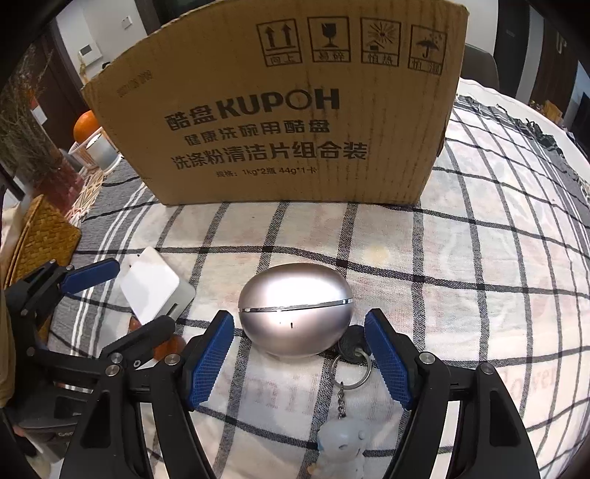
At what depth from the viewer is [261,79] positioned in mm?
84

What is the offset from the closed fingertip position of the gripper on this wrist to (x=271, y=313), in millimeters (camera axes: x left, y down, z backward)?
(14, -7, 19)

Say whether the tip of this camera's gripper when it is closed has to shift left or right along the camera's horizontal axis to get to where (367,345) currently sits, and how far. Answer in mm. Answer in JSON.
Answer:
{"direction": "right", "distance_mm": 38}

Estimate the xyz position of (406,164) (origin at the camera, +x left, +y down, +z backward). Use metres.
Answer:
(-0.067, -0.055, -0.121)

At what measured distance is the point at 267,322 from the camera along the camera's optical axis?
0.109 metres

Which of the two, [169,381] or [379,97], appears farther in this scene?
[379,97]

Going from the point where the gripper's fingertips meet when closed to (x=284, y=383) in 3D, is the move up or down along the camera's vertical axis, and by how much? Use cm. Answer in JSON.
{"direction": "down", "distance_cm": 3.9}

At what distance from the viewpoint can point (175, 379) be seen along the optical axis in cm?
6.4

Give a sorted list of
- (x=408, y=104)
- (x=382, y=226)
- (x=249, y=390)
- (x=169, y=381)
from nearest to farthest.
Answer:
(x=169, y=381) → (x=408, y=104) → (x=249, y=390) → (x=382, y=226)

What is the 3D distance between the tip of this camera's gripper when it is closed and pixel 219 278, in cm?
6.5

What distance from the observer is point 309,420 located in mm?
104

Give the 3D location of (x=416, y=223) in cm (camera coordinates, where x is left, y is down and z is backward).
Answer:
(-8.8, -2.3, -15.2)

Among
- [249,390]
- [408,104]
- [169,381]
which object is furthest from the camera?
[249,390]

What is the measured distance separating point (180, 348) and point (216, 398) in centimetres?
4.1

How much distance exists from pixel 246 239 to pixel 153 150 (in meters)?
0.100

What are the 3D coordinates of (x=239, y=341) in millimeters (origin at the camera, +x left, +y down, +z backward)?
(37, 55, -132)

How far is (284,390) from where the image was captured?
115 mm

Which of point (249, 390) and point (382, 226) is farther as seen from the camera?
point (382, 226)

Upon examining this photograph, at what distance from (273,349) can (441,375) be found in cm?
8.1

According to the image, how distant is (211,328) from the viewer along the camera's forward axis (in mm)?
95

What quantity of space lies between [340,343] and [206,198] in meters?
0.155

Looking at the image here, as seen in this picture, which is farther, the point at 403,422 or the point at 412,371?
the point at 403,422

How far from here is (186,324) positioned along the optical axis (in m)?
0.141

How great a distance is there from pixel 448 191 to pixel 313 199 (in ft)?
0.397

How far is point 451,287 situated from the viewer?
127mm

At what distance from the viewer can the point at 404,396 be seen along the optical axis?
0.204ft

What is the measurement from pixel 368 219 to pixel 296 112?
9.2 centimetres
